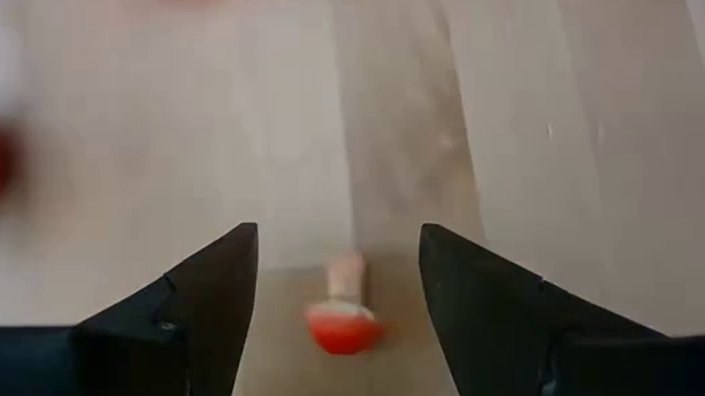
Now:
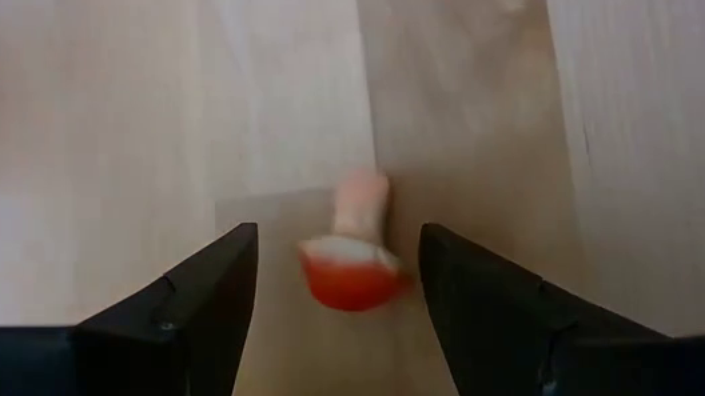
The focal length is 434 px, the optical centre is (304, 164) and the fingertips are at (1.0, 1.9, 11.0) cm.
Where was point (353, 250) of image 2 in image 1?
[344, 308]
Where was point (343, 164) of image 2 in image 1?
[334, 249]
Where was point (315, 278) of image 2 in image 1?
[317, 330]
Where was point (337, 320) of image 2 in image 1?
[331, 364]
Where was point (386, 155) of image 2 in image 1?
[363, 243]
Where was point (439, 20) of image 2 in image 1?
[399, 152]
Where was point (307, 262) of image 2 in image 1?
[311, 318]
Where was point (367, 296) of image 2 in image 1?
[356, 342]
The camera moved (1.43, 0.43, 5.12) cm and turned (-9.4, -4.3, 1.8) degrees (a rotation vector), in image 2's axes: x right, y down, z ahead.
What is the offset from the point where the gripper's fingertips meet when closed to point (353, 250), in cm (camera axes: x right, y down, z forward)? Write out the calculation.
In image 1: (344, 308)
Lens distortion: small
With the camera's turn undone = (344, 308) rotated by (9.4, 4.3, -1.8) degrees = (378, 232)
Parallax in x = 378 - 353 = 25 px
Pixels from centre = 378 - 304 = 74 px
Depth = (focal length · move right - pixels from centre · move ahead) / parallax = (434 · 1.43 - 74 · 5.12) / 25 = (620.62 - 378.88) / 25 = 241.74 / 25 = 9.7 cm
Right of the camera = (x - centre x) · depth / focal length = (353 - 304) · 9.7 / 434 = 1.1 cm
Down from the camera = (y - centre y) · depth / focal length = (250 - 164) · 9.7 / 434 = 1.9 cm
From the fingertips = (right, down, depth) - fingertips = (1.1, 1.9, 9.7) - (1.0, 1.9, 11.0) = (0.1, 0.0, -1.3) cm
If I closed now, would that point be between the fingertips? yes
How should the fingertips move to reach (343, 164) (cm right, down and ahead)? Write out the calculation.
In image 1: (334, 249)
Lens distortion: small
With the camera's turn undone = (334, 249) rotated by (9.4, 4.3, -1.8) degrees = (368, 176)
Parallax in x = 368 - 343 = 25 px
Pixels from centre = 368 - 304 = 64 px
Depth = (focal length · move right - pixels from centre · move ahead) / parallax = (434 · 1.43 - 64 · 5.12) / 25 = (620.62 - 327.68) / 25 = 292.94 / 25 = 11.7 cm
Right of the camera = (x - centre x) · depth / focal length = (343 - 304) · 11.7 / 434 = 1.1 cm
Down from the camera = (y - centre y) · depth / focal length = (164 - 164) · 11.7 / 434 = 0.0 cm
From the fingertips = (right, down, depth) - fingertips = (1.1, 0.0, 11.7) - (1.0, 1.9, 11.0) = (0.1, -1.9, 0.7) cm
If I closed now, would that point be between the fingertips? maybe
